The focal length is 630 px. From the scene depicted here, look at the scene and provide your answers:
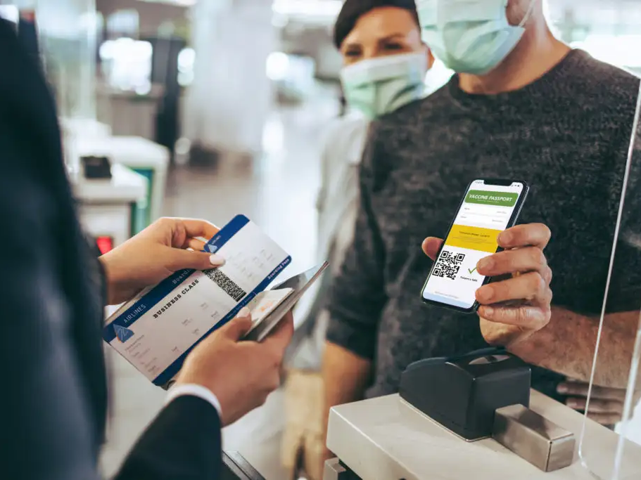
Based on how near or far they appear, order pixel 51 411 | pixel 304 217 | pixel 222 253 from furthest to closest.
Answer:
pixel 304 217 > pixel 222 253 > pixel 51 411

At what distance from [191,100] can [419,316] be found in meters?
8.07

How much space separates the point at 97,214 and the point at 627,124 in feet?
6.16

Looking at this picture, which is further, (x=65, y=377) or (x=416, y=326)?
(x=416, y=326)

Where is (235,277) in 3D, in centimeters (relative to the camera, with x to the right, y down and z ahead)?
(-11, 5, 80)

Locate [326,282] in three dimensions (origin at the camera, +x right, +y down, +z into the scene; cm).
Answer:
(2, 15, 221)

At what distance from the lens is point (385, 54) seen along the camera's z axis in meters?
1.45

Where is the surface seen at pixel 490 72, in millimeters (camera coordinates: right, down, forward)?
(270, -267, 1006)

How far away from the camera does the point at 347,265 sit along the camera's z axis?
4.13ft

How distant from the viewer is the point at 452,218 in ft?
3.00

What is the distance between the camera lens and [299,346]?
2379 mm

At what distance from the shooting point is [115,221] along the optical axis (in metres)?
2.33

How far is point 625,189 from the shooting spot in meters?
0.77

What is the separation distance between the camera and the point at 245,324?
66cm

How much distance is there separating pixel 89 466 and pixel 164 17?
44.5 ft

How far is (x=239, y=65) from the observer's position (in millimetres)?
7963

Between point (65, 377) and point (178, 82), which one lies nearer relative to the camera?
point (65, 377)

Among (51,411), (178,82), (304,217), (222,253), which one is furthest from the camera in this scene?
(178,82)

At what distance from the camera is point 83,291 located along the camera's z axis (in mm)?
463

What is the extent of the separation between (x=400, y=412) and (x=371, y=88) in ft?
2.82

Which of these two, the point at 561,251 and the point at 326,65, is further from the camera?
the point at 326,65

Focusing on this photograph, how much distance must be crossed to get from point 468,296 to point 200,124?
808cm

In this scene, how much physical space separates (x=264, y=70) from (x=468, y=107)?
723cm
